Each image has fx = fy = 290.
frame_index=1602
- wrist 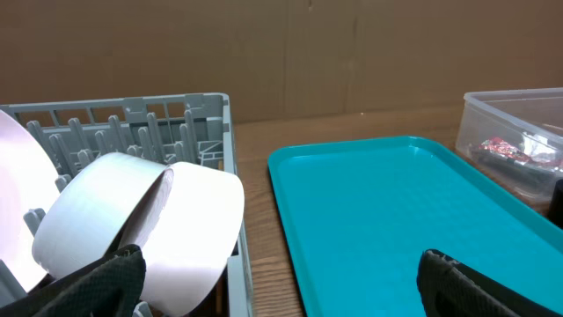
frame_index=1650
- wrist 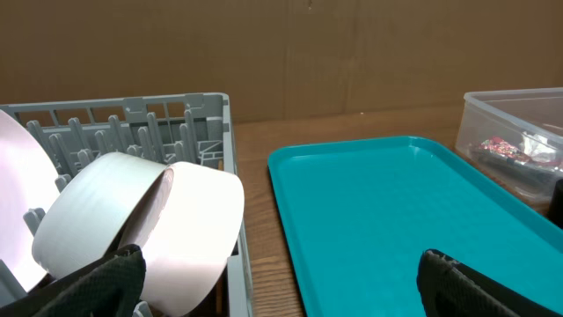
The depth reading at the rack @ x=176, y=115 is 47 centimetres.
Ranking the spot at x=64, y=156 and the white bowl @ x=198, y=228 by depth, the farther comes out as the spot at x=64, y=156.
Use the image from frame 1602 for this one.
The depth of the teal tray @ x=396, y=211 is 36 centimetres.
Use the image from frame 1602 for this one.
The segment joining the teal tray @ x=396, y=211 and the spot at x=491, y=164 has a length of 20 centimetres.
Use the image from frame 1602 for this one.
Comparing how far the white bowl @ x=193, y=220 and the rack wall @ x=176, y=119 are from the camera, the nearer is the white bowl.
